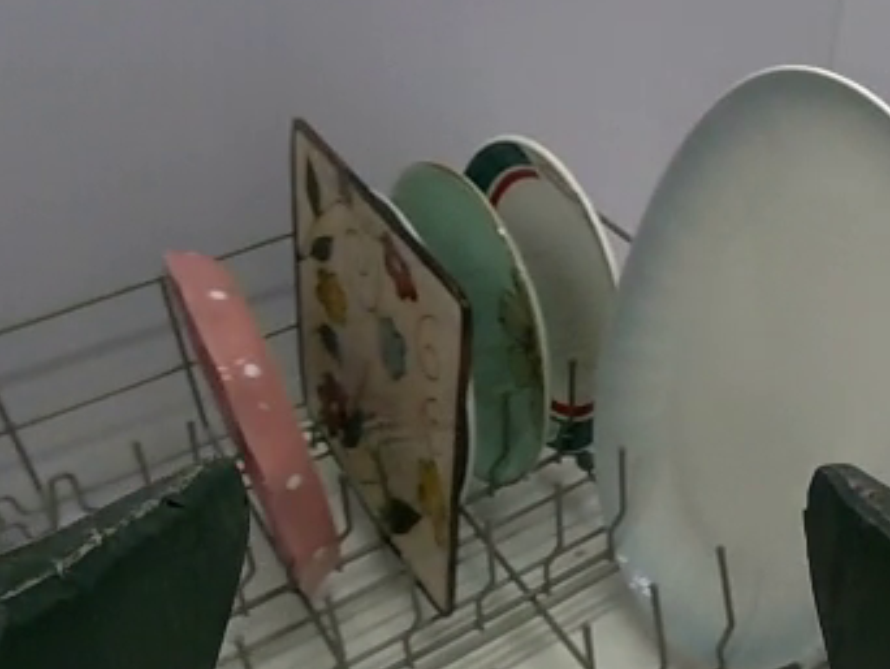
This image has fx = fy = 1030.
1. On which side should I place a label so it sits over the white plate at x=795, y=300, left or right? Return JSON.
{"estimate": "right"}
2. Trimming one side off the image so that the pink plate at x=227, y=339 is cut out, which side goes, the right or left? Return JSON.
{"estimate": "left"}
